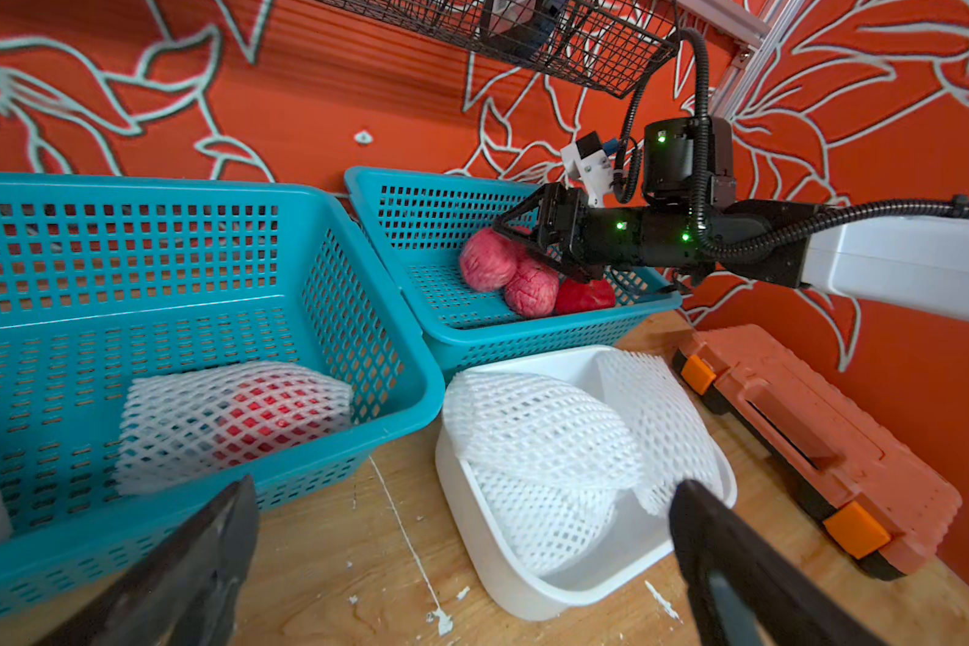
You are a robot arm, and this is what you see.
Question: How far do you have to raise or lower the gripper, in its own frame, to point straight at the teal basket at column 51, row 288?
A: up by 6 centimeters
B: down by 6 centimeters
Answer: B

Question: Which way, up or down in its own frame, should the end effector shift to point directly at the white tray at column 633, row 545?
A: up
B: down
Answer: B

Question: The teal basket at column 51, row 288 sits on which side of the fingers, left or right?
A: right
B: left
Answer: B

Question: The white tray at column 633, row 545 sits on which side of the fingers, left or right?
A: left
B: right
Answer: B

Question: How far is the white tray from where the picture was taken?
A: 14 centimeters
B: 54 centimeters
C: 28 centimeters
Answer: C

